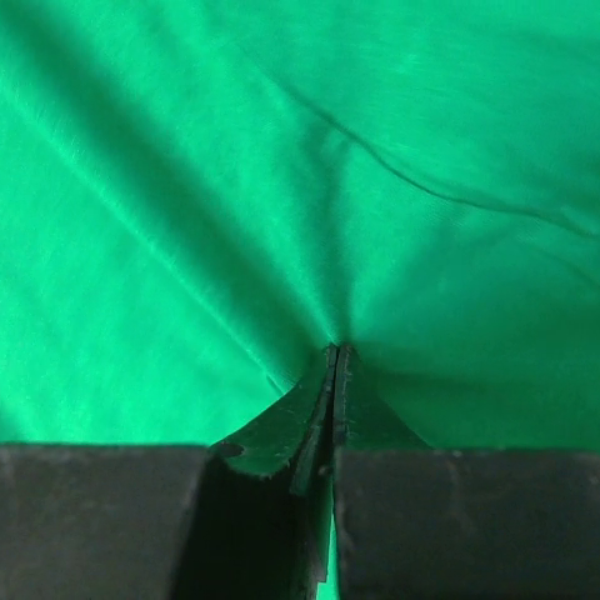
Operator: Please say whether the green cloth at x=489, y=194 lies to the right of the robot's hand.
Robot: yep
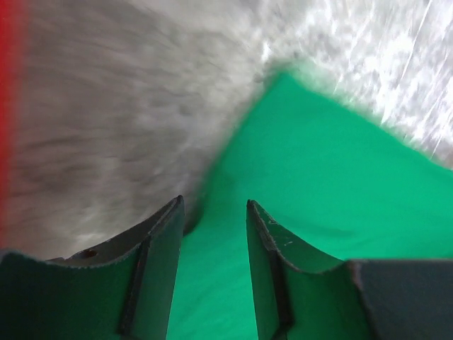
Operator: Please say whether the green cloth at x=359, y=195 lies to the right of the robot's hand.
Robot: yep
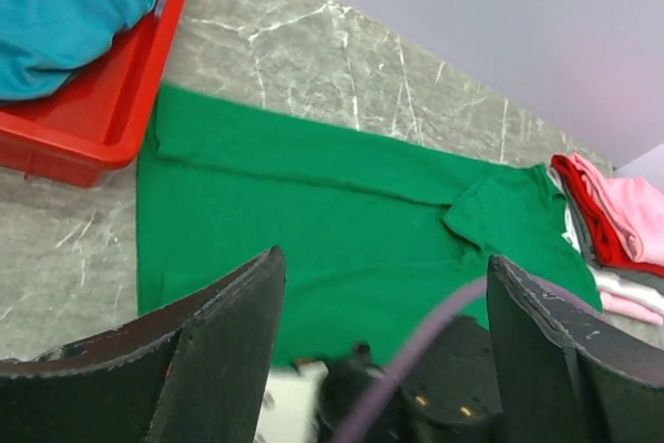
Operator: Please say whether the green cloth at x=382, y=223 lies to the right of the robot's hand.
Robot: nope
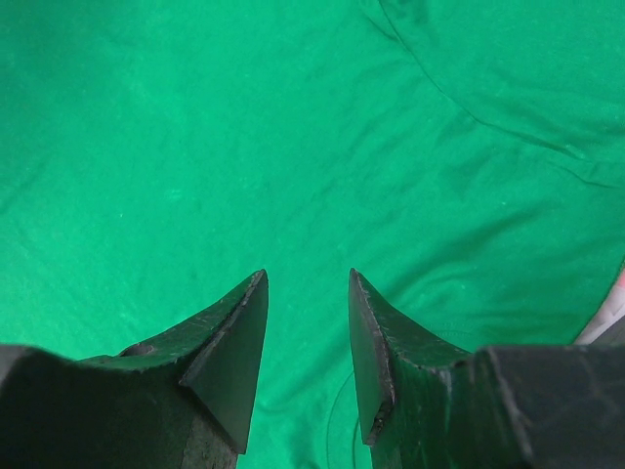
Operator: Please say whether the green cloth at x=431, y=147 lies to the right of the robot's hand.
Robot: yep
